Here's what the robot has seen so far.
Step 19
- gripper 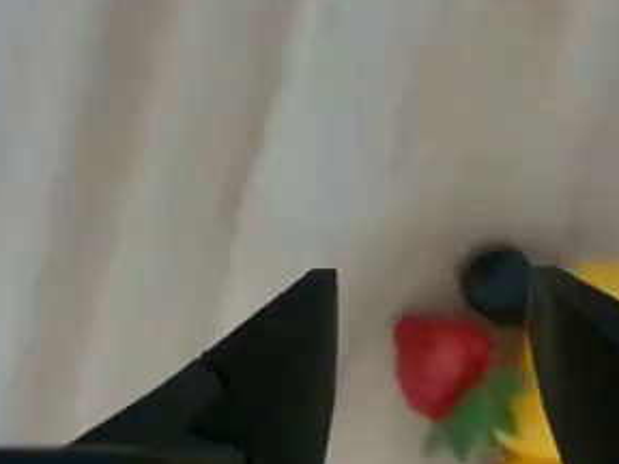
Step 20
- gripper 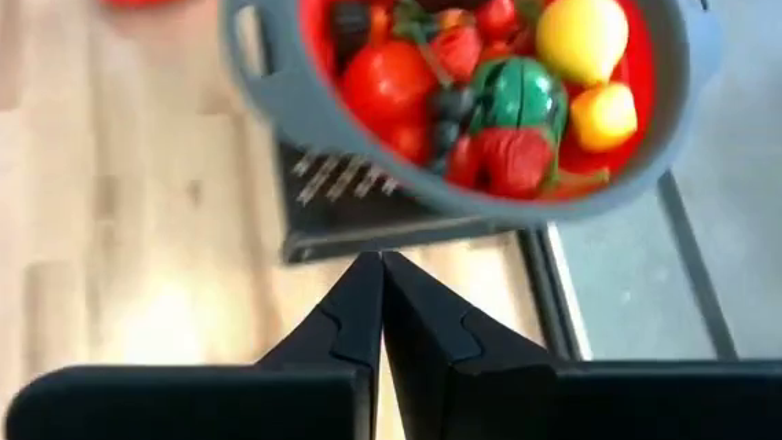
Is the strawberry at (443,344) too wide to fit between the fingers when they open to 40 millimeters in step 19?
Nope

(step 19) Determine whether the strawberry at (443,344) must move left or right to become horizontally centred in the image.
Left

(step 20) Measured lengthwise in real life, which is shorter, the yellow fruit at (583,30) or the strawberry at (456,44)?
The strawberry

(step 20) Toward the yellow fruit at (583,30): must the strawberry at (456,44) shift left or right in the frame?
Right

